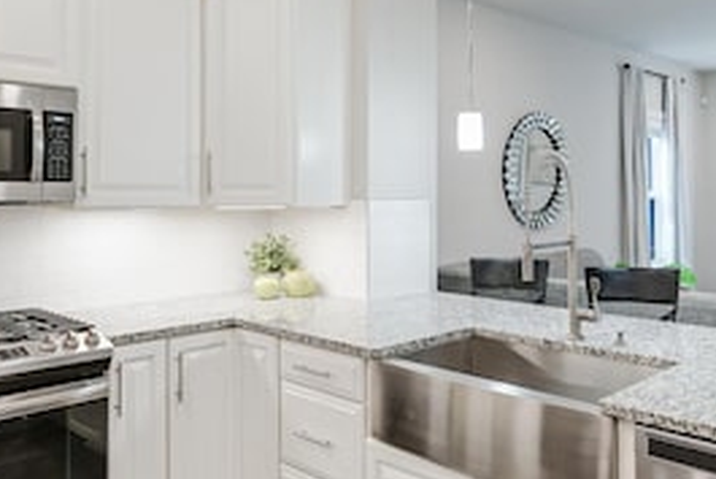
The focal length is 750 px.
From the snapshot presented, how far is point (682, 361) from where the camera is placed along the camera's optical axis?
219 cm

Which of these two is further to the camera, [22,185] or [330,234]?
[330,234]

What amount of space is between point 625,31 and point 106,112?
4831mm

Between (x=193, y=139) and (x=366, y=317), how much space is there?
106 centimetres

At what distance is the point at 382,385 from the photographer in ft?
8.11

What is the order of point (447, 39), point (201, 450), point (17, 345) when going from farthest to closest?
point (447, 39) → point (201, 450) → point (17, 345)

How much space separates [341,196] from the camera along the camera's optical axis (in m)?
3.46

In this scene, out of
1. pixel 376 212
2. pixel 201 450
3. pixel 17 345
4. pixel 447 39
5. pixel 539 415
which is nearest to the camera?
pixel 539 415

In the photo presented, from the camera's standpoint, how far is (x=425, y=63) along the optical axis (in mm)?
3689

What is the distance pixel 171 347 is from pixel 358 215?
1.08 metres

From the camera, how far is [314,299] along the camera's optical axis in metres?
3.56

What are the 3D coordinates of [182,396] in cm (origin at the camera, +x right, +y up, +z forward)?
(-65, -58, 289)

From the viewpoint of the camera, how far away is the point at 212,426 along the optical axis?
298 cm

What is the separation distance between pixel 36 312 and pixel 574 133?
472 centimetres

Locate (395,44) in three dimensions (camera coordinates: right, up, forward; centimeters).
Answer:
(19, 94, 356)

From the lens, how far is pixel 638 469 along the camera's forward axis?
5.88ft

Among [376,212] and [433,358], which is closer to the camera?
[433,358]

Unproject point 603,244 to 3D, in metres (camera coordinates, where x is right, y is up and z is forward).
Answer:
(2.25, -0.03, 6.72)

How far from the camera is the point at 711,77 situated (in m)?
8.28

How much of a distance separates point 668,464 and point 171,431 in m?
1.82

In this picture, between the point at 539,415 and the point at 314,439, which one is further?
the point at 314,439

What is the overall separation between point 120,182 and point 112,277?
537 mm

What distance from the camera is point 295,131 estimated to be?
127 inches
